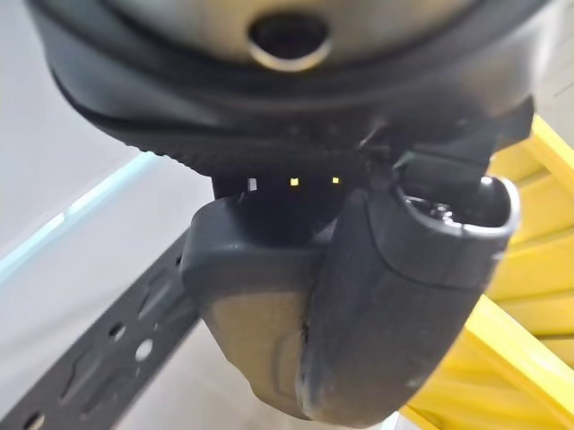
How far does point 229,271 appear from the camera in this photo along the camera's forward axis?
0.265 ft

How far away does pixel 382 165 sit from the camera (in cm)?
6.2

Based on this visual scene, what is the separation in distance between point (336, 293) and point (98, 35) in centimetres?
7.2

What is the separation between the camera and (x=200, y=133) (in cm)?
5.8

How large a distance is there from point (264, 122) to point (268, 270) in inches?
1.67

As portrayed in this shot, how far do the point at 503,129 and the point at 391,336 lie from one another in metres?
0.054

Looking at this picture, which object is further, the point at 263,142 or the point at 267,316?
the point at 267,316

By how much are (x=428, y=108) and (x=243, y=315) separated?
0.077 metres

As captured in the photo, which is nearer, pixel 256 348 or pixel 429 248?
pixel 429 248

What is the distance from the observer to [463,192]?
6.2 centimetres

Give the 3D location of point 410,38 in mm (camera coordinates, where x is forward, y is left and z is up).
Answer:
(44, -18, 30)

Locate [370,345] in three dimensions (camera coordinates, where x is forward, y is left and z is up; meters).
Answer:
(0.072, -0.019, -0.031)

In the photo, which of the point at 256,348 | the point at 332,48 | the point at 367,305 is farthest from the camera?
the point at 256,348

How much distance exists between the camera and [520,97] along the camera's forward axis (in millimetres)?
54

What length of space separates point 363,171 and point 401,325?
39mm

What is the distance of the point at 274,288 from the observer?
83 millimetres

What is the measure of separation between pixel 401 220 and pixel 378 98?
0.95 inches

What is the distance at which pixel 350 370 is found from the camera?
0.078 metres

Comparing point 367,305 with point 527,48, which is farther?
point 367,305

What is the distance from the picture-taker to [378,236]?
2.40 inches

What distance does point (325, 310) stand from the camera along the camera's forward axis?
79 millimetres

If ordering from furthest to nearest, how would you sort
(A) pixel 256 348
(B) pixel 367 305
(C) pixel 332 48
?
(A) pixel 256 348, (B) pixel 367 305, (C) pixel 332 48

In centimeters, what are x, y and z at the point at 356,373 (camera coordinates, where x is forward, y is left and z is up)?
(7.8, -1.6, -4.2)
